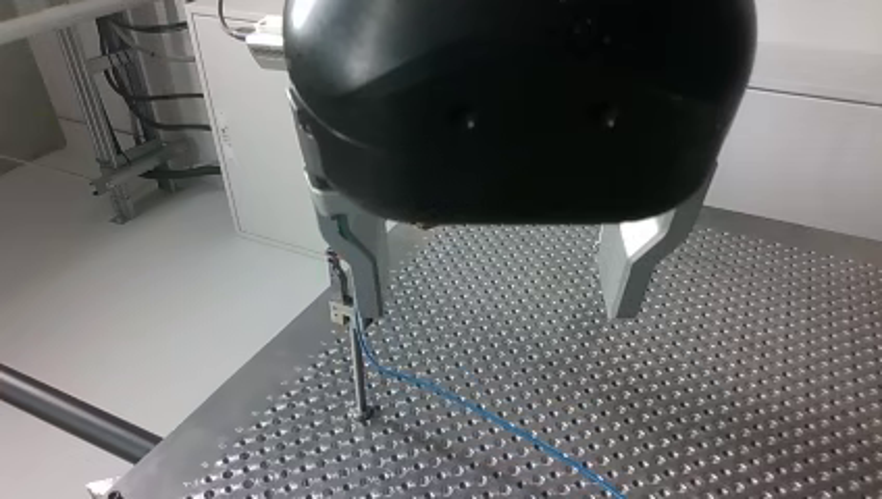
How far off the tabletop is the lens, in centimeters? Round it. roughly 42cm
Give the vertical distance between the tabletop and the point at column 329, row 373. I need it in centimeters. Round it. roughly 0cm
